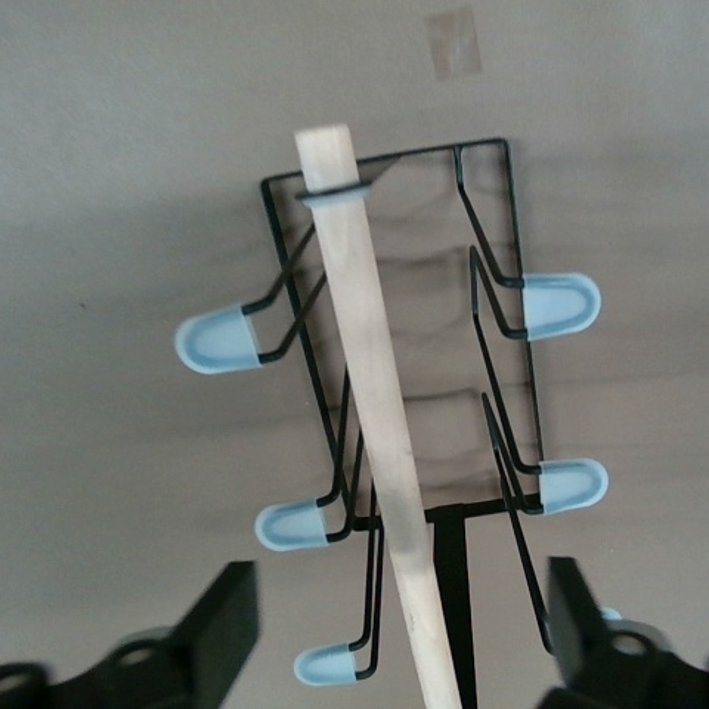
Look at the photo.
Find the rod. Give the pixel, then the depth in cm.
Answer: (378, 399), 16.0cm
